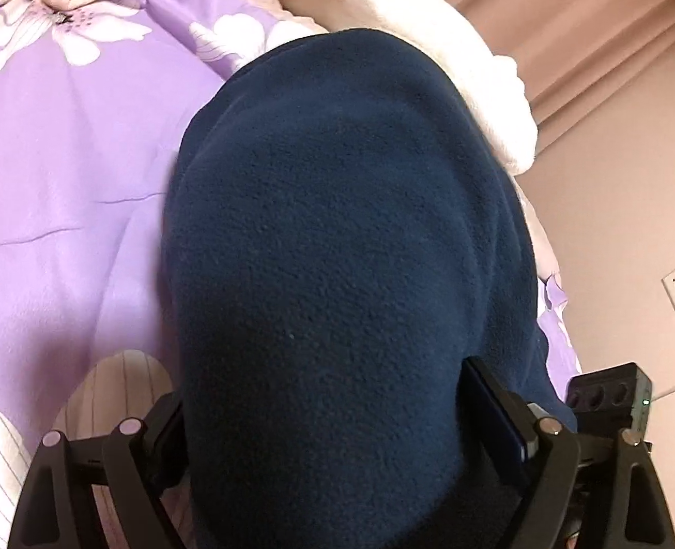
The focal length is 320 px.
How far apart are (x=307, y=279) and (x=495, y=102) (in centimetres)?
53.1

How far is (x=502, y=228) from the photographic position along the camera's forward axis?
0.388 feet

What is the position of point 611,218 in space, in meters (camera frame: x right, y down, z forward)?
(1.123, -0.232, 0.930)

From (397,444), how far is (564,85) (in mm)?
1645

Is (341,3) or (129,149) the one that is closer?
(129,149)

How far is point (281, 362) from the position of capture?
0.223 ft

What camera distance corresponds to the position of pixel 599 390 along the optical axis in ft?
0.546

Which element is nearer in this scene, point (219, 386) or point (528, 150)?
point (219, 386)

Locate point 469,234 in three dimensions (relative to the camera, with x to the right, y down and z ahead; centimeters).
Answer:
(4.4, -1.3, 9.9)

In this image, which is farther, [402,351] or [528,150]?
[528,150]

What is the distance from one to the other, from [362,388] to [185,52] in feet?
1.139

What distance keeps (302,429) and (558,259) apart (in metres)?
1.413

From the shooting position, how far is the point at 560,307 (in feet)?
2.108

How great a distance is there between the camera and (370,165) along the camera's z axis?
0.088 meters

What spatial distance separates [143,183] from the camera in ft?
0.491

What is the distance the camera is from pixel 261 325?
0.232ft

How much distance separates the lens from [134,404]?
0.316 feet

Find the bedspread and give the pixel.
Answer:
(48, 168)
